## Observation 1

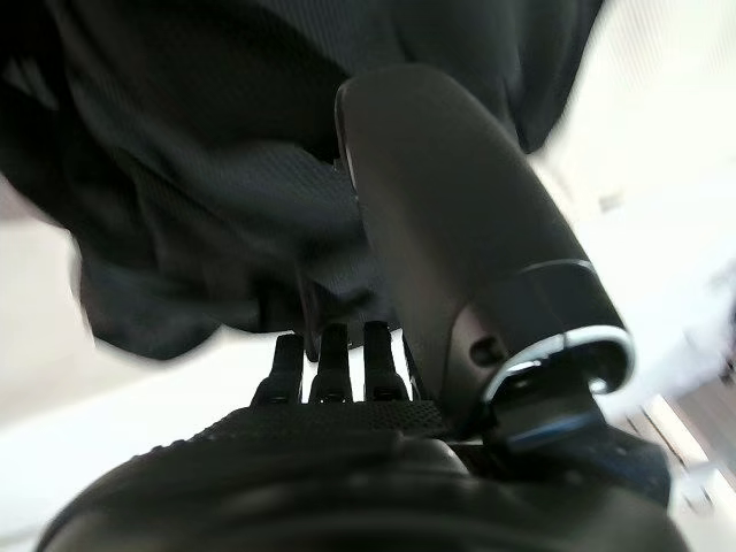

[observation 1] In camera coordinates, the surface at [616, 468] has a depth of 50 millimetres.
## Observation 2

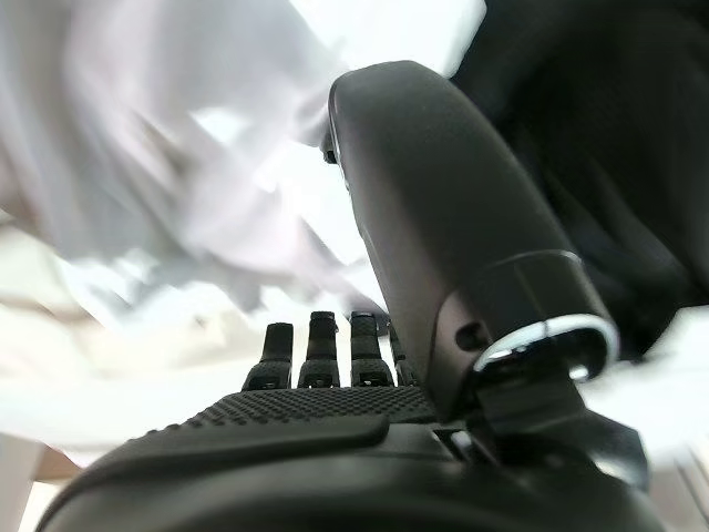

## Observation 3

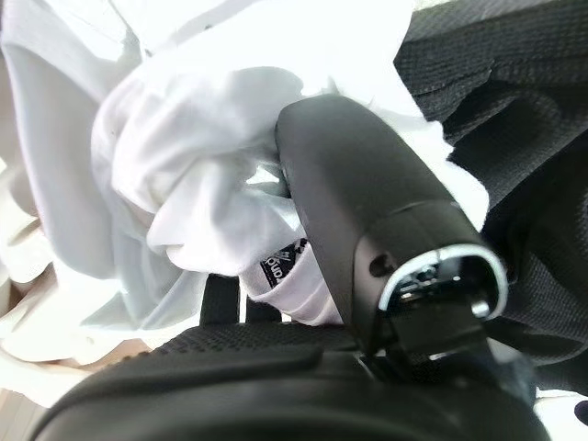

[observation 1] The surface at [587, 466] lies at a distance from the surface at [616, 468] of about 4 millimetres.
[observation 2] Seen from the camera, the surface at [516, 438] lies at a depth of 47 millimetres.
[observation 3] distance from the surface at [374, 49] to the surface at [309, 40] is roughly 21 millimetres
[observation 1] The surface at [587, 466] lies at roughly 50 millimetres from the camera.
